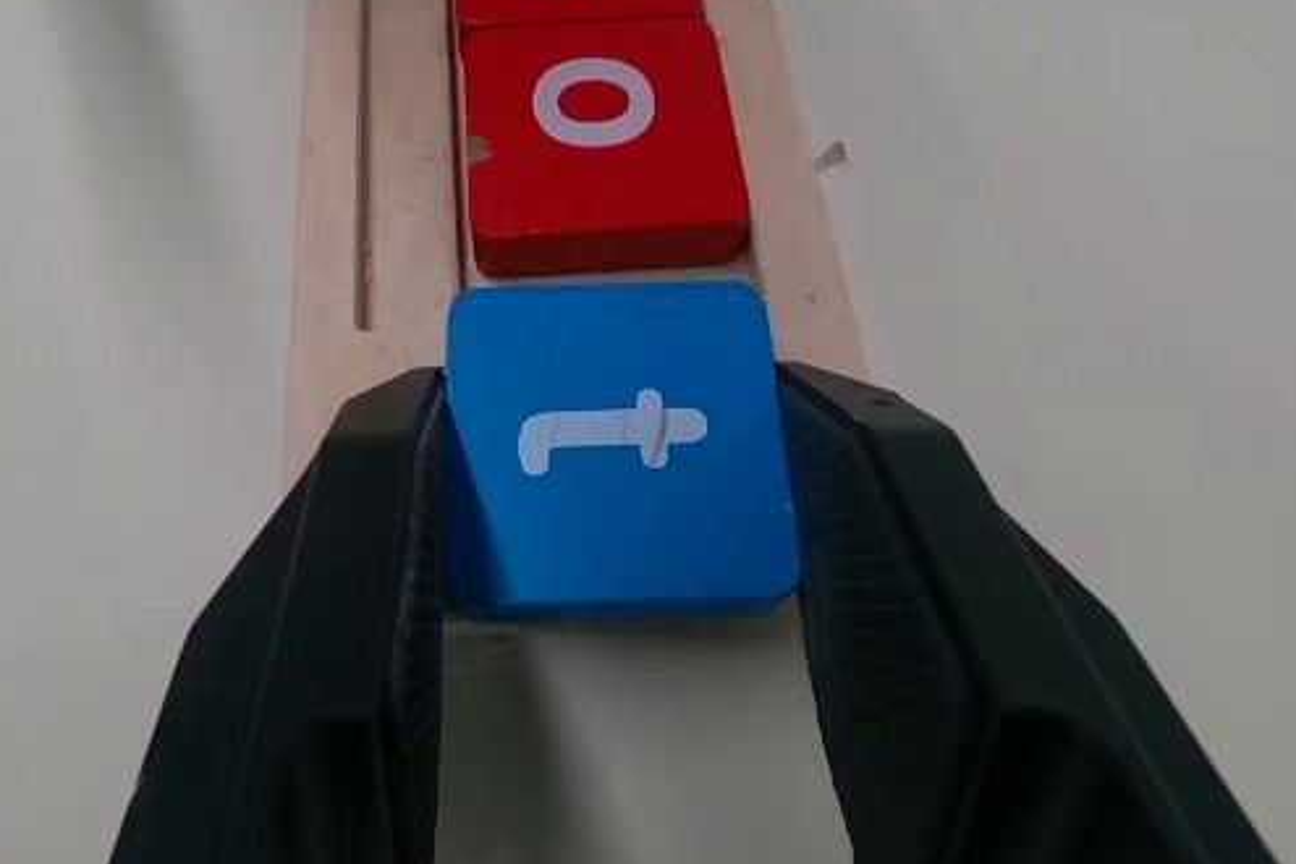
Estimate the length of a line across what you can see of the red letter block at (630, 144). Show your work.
Real size ~ 2.9 cm
Opposite edges: (468, 154), (735, 139)
Apparent size = sqrt((735 - 468)**2 + (154 - 139)**2) = 267 px
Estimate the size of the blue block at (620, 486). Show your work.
Real size ~ 3.0 cm
Opposite edges: (616, 285), (624, 615)
Apparent size = sqrt((624 - 616)**2 + (615 - 285)**2) = 330 px
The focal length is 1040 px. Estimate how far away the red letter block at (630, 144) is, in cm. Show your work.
Distance = focal length * real size / apparent size = 1040 * 2.9 / 267 = 11.3 cm
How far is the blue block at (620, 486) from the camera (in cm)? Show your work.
Distance = focal length * real size / apparent size = 1040 * 3.0 / 330 = 9.5 cm
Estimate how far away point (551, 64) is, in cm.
11.8
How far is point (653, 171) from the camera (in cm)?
11.1
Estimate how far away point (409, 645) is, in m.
0.07
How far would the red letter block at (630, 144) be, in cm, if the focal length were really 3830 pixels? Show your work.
Distance = focal length * real size / apparent size = 3830 * 2.9 / 267 = 41.6 cm
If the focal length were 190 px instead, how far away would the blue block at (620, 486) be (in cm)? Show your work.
Distance = focal length * real size / apparent size = 190 * 3.0 / 330 = 1.7 cm
